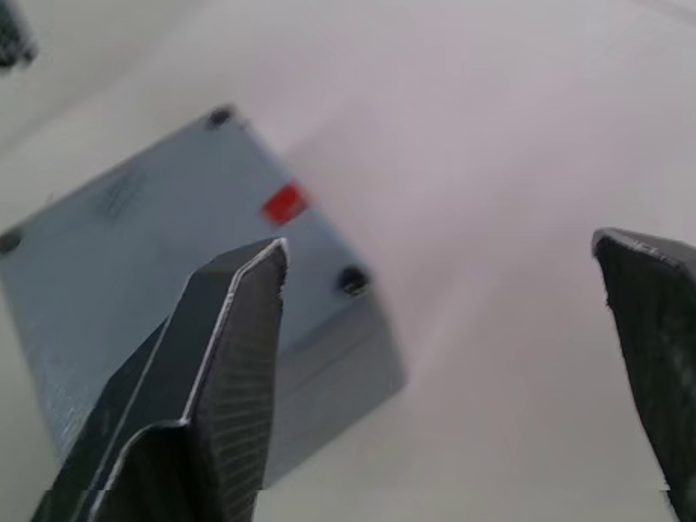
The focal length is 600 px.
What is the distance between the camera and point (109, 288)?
0.473ft

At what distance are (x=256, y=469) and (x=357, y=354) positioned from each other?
73 millimetres

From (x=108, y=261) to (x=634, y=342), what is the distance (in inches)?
4.68

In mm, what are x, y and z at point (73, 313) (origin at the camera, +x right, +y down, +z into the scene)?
(-63, 12, 143)

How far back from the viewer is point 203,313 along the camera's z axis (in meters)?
0.072

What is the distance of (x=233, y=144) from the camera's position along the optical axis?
0.163 m

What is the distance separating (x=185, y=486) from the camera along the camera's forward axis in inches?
2.52

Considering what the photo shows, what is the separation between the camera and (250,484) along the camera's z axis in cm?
7.6

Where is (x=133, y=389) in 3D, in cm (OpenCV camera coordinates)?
(-2.2, 1.3, 6.5)

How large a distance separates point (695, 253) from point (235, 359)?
0.060m

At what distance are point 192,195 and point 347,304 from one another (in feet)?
0.176

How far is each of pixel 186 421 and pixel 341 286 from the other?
0.234ft

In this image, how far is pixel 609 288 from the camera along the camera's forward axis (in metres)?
0.095

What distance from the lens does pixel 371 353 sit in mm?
153

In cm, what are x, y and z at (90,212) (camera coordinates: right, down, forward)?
(-6.6, -1.3, 15.8)

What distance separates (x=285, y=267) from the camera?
11.1 centimetres

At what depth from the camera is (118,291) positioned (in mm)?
143

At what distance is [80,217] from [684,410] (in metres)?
0.143
